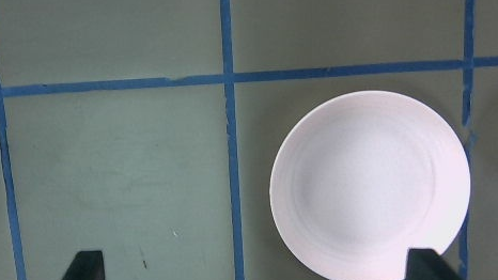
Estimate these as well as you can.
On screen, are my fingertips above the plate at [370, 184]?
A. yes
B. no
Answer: B
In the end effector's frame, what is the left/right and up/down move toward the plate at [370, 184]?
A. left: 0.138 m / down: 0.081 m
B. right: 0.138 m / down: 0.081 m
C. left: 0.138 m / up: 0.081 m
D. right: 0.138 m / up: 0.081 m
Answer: B
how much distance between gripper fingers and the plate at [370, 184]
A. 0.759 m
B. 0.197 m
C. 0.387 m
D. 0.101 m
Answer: C
